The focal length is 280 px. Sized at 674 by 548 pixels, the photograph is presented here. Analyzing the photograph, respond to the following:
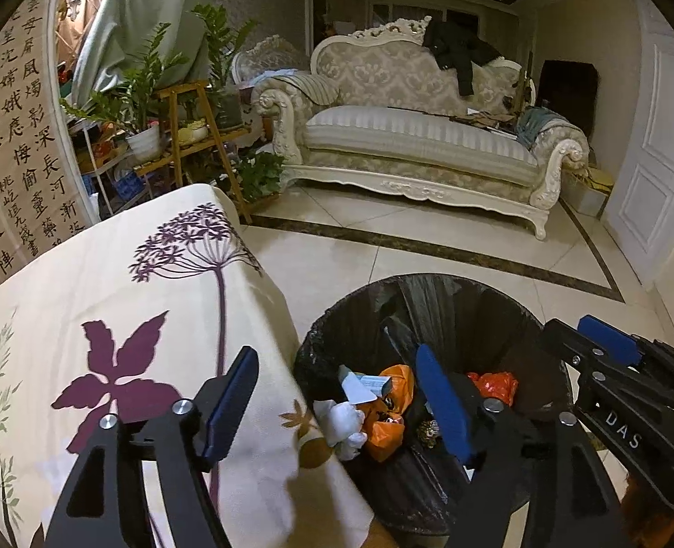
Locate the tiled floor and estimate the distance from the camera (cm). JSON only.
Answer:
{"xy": [470, 256], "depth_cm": 120.1}

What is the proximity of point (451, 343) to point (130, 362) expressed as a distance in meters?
0.32

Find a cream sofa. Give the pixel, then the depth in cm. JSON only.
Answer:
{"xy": [415, 124], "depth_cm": 121.7}

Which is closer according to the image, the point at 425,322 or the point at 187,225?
the point at 187,225

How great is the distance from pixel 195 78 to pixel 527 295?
6.619 ft

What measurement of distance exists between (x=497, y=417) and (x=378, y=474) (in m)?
0.18

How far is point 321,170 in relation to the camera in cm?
147.2

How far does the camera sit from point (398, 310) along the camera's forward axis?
30.6 cm

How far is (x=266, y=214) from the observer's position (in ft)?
4.74

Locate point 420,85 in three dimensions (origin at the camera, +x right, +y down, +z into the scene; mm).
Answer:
(552, -1256, 1497)

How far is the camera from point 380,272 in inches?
44.31

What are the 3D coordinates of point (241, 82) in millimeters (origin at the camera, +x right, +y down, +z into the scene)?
(-970, -1956, 2234)

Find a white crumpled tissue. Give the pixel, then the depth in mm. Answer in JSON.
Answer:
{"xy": [344, 424], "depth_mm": 199}

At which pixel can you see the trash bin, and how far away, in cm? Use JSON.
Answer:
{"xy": [433, 338], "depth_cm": 30.0}

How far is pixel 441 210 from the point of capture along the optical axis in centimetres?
147.7

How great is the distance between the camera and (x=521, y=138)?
3.821 feet

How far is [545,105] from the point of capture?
2114 mm

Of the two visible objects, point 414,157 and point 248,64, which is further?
point 248,64

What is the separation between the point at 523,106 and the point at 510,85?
0.23 metres

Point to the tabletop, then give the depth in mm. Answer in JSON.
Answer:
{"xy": [105, 292], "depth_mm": 191}

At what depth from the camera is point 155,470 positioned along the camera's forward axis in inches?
3.81

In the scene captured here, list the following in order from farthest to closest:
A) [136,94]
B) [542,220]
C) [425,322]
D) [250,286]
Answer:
1. [542,220]
2. [136,94]
3. [425,322]
4. [250,286]
